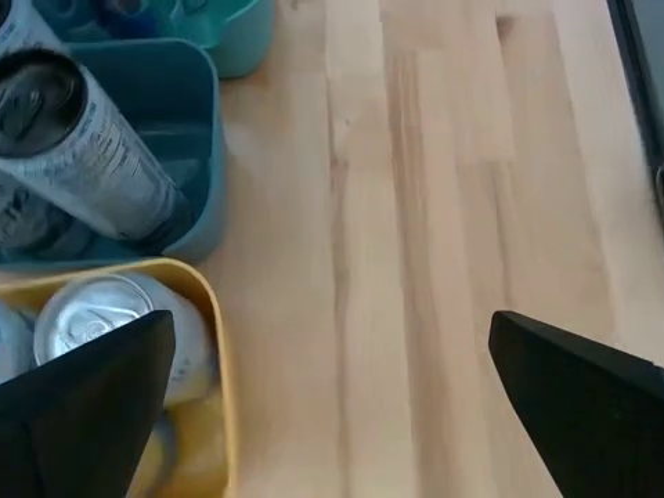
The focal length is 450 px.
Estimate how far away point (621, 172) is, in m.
0.33
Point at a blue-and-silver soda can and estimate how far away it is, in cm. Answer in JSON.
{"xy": [50, 130], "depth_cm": 18.5}
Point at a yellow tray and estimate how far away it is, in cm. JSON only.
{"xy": [204, 419], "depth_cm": 29.5}
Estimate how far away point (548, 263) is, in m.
0.31
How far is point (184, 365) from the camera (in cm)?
21.2
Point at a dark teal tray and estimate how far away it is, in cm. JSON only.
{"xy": [154, 74], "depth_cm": 30.7}
